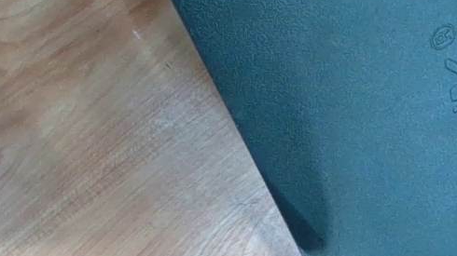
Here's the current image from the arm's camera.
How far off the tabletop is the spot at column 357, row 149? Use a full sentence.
Measured up from the tabletop, the spot at column 357, row 149 is at 0.024 m.
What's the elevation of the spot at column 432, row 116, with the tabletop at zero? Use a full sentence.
The spot at column 432, row 116 is 0.025 m above the tabletop.
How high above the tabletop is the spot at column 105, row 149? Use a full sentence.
The spot at column 105, row 149 is 0.000 m above the tabletop.
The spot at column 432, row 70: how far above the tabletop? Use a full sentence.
The spot at column 432, row 70 is 0.025 m above the tabletop.
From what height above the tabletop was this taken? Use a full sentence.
The lens's height over the tabletop is 0.124 m.
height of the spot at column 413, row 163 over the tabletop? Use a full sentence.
Relative to the tabletop, the height of the spot at column 413, row 163 is 0.025 m.
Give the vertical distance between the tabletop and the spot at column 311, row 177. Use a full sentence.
The spot at column 311, row 177 is 0.024 m above the tabletop.
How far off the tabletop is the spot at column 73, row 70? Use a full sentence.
The spot at column 73, row 70 is 0.000 m above the tabletop.
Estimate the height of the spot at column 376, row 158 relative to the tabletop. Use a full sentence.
The spot at column 376, row 158 is 0.024 m above the tabletop.
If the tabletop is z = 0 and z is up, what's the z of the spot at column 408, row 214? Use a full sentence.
Relative to the tabletop, the height of the spot at column 408, row 214 is 0.025 m.
